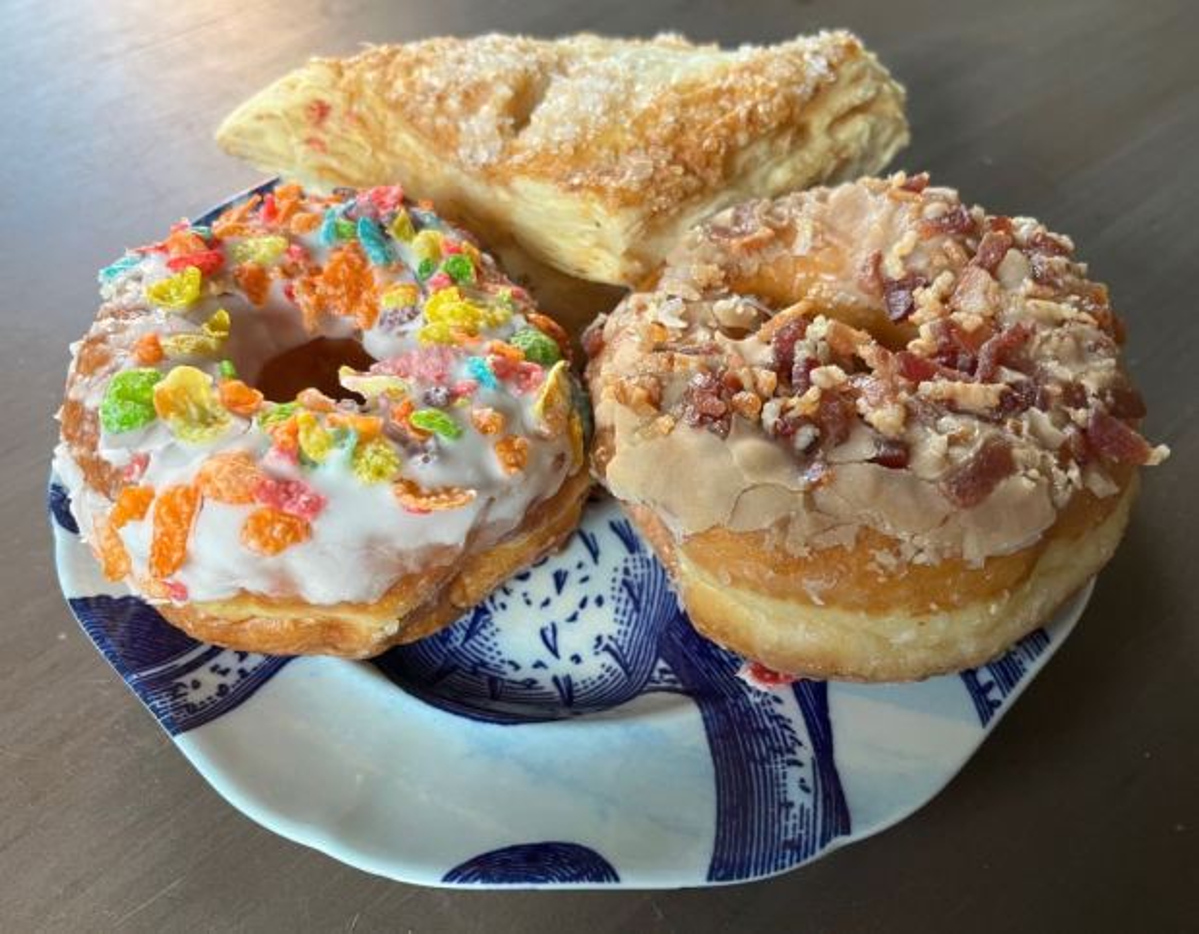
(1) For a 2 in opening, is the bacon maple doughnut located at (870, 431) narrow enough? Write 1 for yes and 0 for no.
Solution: 0
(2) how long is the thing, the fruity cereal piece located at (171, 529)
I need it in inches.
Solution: 0.6 in.
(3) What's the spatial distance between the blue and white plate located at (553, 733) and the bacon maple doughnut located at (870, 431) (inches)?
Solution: 2.9 in.
